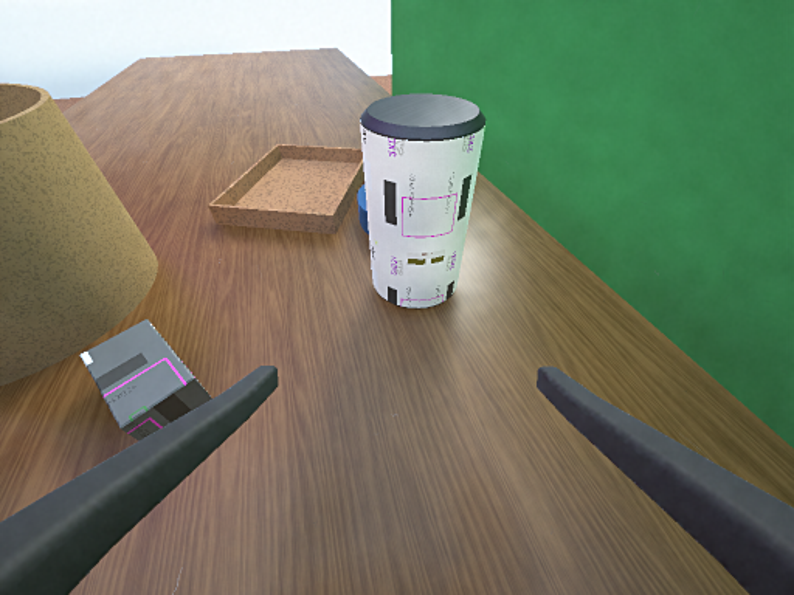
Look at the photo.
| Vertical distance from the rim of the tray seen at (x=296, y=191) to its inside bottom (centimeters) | 1.7 |
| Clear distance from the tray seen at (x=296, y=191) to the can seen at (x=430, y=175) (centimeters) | 6.4 |
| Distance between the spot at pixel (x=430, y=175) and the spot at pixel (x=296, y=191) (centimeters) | 24.0 |
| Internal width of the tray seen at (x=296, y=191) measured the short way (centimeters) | 11.5 |
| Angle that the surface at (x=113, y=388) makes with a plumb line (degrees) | 90 |
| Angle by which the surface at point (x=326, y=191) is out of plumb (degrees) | 90 |
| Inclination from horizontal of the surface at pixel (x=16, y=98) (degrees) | 90 |
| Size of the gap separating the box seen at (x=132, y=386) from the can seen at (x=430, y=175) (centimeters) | 12.2 |
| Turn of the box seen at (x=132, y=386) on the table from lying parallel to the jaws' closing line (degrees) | 40 |
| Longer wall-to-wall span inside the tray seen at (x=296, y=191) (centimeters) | 15.0 |
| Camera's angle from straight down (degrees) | 45 |
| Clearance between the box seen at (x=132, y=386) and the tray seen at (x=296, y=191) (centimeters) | 13.8 |
